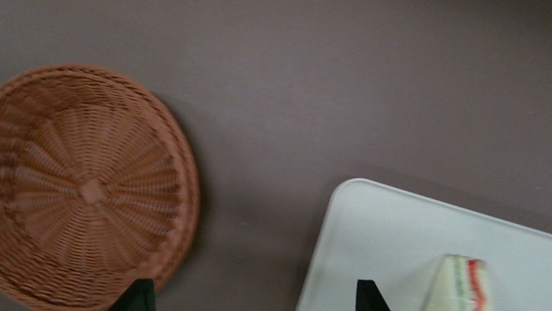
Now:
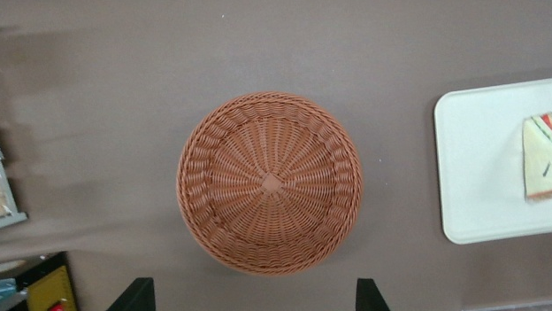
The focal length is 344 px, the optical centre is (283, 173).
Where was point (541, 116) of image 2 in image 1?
[469, 260]
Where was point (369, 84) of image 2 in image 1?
[268, 123]
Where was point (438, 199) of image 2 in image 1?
[296, 305]
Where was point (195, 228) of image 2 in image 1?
out of view
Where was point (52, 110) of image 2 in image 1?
out of view
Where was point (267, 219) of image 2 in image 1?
[71, 232]
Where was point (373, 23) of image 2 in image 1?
[304, 50]
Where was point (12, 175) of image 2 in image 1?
out of view
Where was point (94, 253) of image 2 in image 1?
out of view
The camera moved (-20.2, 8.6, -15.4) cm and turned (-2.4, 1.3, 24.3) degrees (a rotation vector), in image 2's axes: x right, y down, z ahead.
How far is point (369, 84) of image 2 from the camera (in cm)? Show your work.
Match in image 1: (268, 123)
Lens distortion: small
With the camera's turn undone = (268, 123) rotated by (2.4, -1.3, -24.3) degrees = (238, 121)
Shift in x = 238 - 369 = -131 px
Pixels from centre = 238 - 283 = -45 px
Depth = (focal length · move right - pixels from centre · move ahead) / shift = (344 · (-20.2) - (-45) · (-15.4)) / (-131) = (-6948.8 - 693) / (-131) = -7641.8 / (-131) = 58.3 cm
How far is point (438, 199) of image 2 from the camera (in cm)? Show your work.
Match in image 1: (296, 305)
Lens distortion: small
With the camera's turn undone = (296, 305) rotated by (2.4, -1.3, -24.3) degrees = (338, 274)
Shift in x = 338 - 438 = -100 px
Pixels from centre = 338 - 283 = 55 px
Depth = (focal length · move right - pixels from centre · move ahead) / shift = (344 · (-20.2) - 55 · (-15.4)) / (-100) = (-6948.8 - (-847)) / (-100) = -6101.8 / (-100) = 61.0 cm
